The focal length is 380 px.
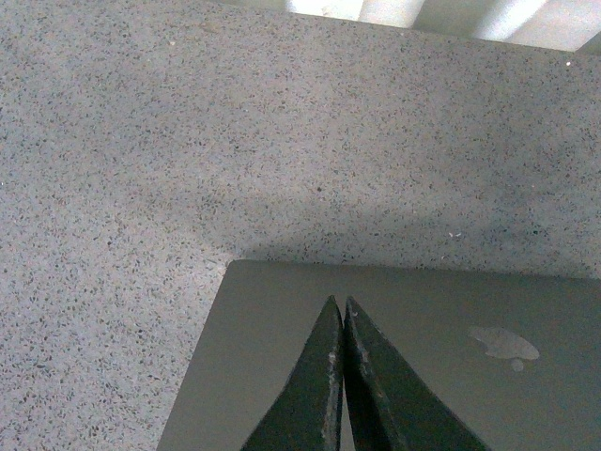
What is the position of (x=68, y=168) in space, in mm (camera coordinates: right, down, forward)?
(-181, -49, 291)

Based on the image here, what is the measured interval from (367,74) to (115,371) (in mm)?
312

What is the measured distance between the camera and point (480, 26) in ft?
1.14

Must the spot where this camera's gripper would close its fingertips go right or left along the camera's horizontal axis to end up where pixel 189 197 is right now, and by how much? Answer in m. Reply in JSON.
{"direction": "left", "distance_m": 0.096}

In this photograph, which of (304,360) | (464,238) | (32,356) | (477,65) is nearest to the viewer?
(304,360)

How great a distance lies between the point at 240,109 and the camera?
0.31 m

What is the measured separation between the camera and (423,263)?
0.30 meters

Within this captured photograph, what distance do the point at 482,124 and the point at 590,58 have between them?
13.5 centimetres

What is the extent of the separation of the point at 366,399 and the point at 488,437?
24.6 centimetres

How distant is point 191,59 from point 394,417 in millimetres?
331

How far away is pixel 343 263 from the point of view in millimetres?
295

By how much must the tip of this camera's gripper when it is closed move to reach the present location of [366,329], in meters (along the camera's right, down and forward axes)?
(0.006, 0.000, -0.019)

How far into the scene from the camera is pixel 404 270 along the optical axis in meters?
0.29

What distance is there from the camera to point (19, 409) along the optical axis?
0.833ft

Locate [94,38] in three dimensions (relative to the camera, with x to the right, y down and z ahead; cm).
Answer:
(-17.4, -16.4, 31.5)

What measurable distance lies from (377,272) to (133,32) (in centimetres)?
28.8

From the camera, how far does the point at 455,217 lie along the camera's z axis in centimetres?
31.0

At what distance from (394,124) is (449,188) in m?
0.07

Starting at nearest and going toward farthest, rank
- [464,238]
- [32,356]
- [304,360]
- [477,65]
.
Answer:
[304,360]
[32,356]
[464,238]
[477,65]

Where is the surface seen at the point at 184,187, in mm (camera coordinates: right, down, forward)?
(-91, -34, 296)

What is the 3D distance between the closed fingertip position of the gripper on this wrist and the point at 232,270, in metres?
0.19

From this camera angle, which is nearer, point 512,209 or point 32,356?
point 32,356

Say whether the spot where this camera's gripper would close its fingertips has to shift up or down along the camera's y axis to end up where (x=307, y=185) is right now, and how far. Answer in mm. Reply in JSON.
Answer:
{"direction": "up", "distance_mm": 58}

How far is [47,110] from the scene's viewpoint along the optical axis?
299 millimetres

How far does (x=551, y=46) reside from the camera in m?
0.34

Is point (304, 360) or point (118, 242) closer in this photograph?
point (304, 360)

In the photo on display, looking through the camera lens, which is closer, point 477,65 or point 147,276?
point 147,276
